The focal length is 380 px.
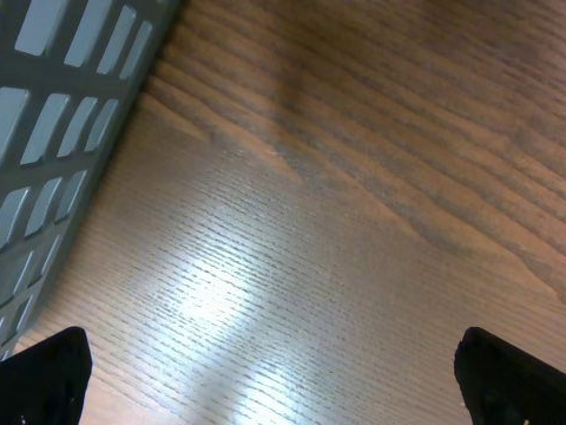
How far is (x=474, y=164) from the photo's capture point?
0.701 ft

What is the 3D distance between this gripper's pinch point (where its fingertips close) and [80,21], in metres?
0.11

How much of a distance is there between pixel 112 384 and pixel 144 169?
0.15 metres

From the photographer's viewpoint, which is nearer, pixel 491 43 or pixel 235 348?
pixel 491 43

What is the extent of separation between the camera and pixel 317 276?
0.754 feet

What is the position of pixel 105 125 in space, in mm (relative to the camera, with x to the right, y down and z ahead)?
(-81, -40, 172)

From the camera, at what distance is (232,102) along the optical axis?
215 millimetres

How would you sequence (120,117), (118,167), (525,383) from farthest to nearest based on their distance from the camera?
(118,167) → (120,117) → (525,383)

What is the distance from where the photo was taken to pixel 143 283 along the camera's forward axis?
9.32 inches

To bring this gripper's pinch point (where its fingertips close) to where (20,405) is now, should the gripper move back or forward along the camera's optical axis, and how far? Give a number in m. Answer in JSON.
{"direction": "back", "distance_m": 0.025}

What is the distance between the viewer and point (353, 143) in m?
0.21

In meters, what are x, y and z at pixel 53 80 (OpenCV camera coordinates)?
(-0.070, -0.040, 0.114)

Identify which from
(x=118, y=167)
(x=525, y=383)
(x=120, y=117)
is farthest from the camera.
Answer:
(x=118, y=167)

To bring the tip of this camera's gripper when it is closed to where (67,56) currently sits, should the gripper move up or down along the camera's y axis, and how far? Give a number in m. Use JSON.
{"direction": "up", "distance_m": 0.082}

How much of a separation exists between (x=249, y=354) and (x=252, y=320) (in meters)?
0.02

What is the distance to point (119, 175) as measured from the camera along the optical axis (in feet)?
0.74

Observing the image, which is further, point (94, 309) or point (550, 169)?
point (94, 309)

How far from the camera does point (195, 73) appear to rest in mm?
213

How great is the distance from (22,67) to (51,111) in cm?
2.5

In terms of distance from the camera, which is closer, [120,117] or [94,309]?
[120,117]

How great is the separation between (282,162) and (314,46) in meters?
0.07

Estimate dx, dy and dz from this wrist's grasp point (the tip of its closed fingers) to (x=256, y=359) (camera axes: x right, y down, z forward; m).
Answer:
(-0.013, 0.059, 0.146)

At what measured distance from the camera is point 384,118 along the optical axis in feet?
0.69

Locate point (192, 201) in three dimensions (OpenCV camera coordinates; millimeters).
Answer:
(-54, -7, 226)

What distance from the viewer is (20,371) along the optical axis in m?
0.07

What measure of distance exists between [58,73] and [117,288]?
15.8 centimetres
